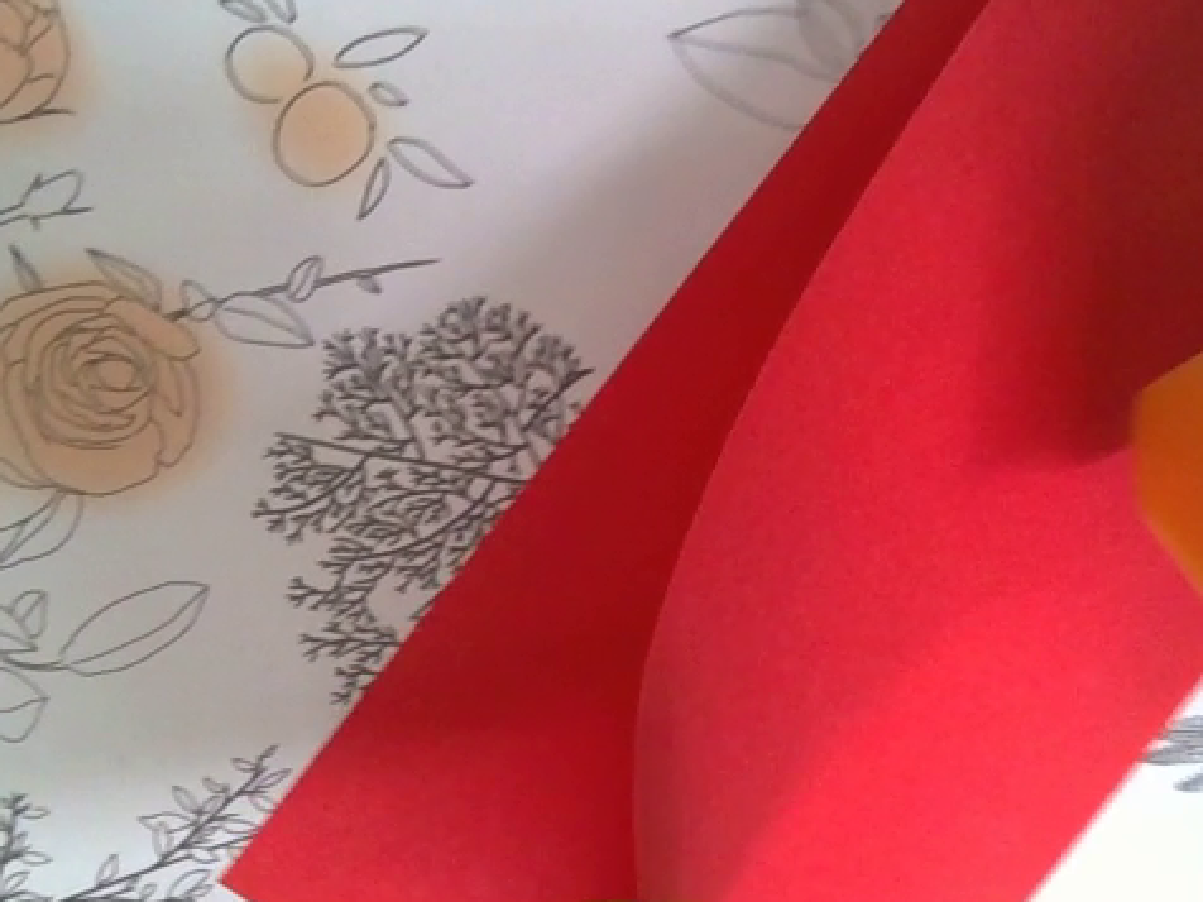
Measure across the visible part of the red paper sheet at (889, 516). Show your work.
Actual span: about 9.3 cm
Edges: (649, 329), (1155, 724)
Span in pixels = sqrt((1155 - 649)^2 + (724 - 329)^2) = 642 px
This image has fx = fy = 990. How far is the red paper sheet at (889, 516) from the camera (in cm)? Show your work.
Distance = focal length * actual span / span in pixels = 990 * 9.3 / 642 = 14.3 cm
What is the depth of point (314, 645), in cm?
13.0
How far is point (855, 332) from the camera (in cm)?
12.8
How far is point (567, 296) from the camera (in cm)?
12.7
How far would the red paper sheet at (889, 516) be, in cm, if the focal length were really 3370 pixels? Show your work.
Distance = focal length * actual span / span in pixels = 3370 * 9.3 / 642 = 48.8 cm
